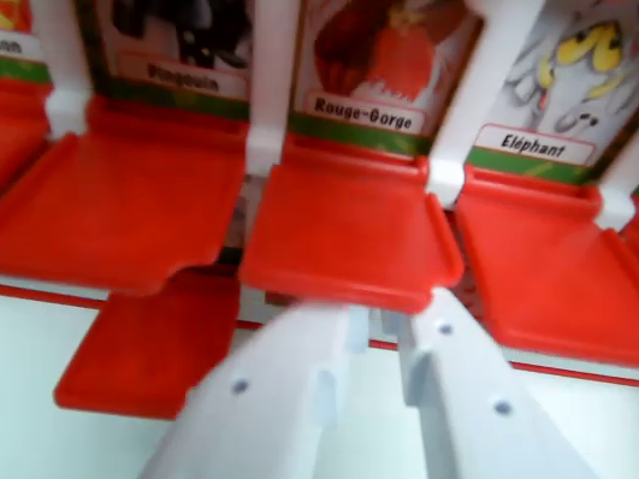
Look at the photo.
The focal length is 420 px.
Please estimate how far the surface at 402,72 lies from the Rouge-Gorge card at 384,61. Measure in cm. 0.3
How much is the distance from the surface at 153,48 to the surface at 619,17? Measure in cm. 7.0
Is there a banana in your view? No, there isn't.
checking depth order, the surface at 520,112 or the surface at 90,301 nearer the camera? surface at 520,112
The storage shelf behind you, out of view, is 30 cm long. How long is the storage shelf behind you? 30 cm
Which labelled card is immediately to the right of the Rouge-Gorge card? The Eléphant card
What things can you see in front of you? I can see red plastic flaps, white dividers, illustrated animal cards, a white surface and pale gripper fingers.
What's the depth to the surface at 367,362? Measure in cm. 11.8
